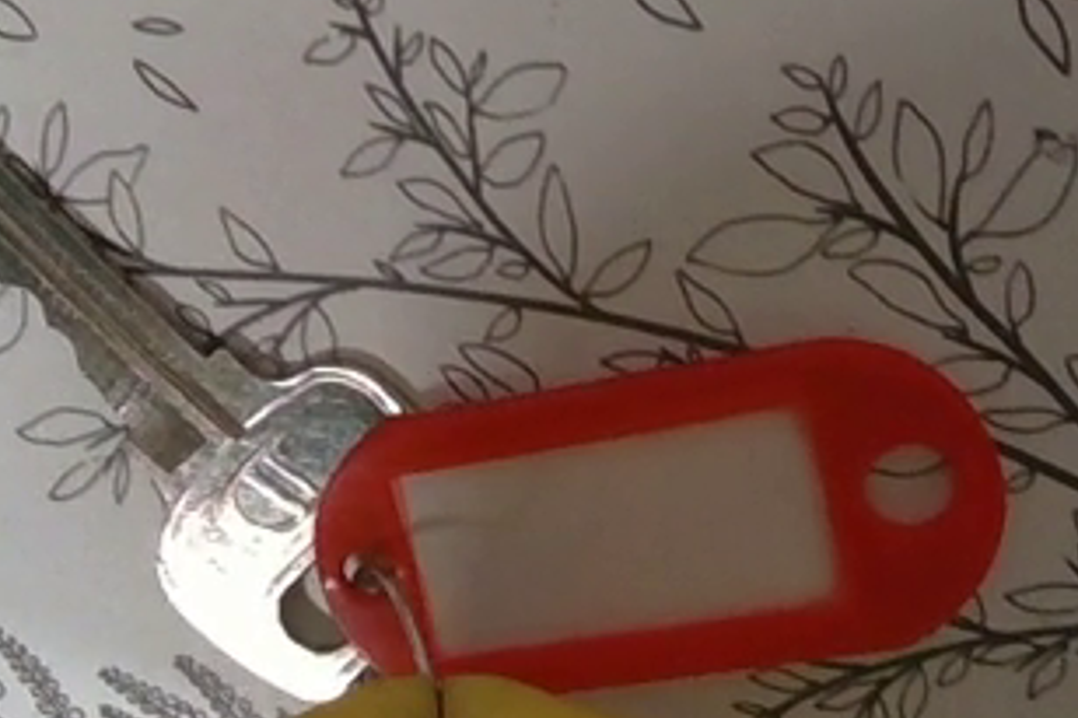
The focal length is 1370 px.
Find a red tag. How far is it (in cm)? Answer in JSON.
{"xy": [698, 520], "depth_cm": 9.7}
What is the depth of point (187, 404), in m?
0.108
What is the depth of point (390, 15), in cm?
9.8
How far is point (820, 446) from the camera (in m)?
0.094
